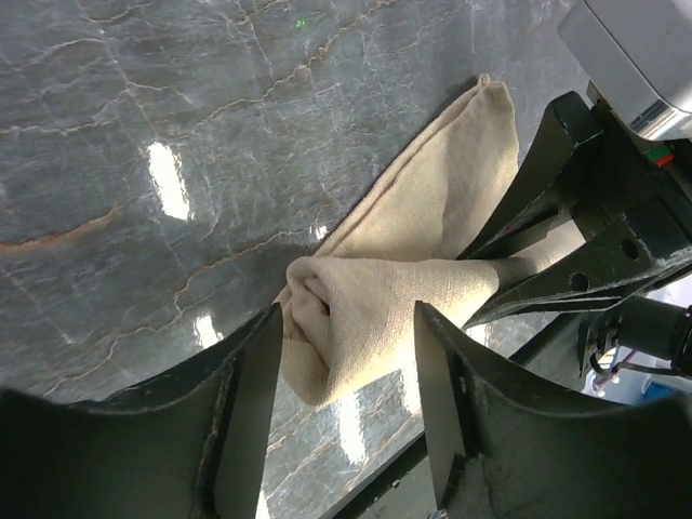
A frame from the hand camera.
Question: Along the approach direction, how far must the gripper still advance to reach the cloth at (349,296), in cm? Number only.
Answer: 1.3

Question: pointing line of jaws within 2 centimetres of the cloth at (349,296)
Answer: Yes.

